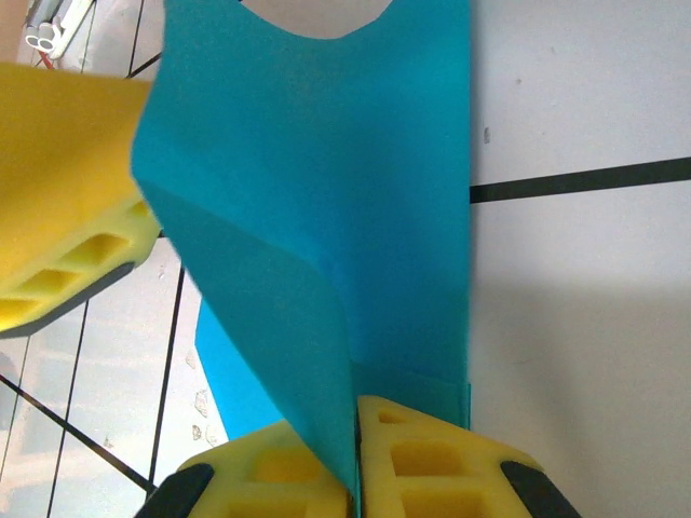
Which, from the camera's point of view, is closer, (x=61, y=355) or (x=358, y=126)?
(x=358, y=126)

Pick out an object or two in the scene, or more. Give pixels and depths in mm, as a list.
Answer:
- paper [324, 162]: 110 mm

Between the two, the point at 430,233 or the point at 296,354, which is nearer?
the point at 296,354

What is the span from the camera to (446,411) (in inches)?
3.48

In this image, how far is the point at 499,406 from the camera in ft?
0.273

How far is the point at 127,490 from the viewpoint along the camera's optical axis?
0.562 feet

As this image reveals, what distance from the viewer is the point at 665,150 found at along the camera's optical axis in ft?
0.238

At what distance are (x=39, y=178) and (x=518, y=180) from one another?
0.289 feet

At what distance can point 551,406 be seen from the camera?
77 millimetres

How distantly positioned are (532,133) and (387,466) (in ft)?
0.231

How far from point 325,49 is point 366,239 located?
5.7cm

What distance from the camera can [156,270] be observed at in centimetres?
18.7

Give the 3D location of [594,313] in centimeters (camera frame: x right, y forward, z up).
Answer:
(4.4, 7.5, -0.9)

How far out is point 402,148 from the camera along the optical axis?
10.4 cm

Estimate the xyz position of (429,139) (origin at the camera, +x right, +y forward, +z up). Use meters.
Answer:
(0.020, 0.101, 0.029)

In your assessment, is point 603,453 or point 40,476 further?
point 40,476

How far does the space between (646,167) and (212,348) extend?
132 mm

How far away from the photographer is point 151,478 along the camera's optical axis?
0.527ft
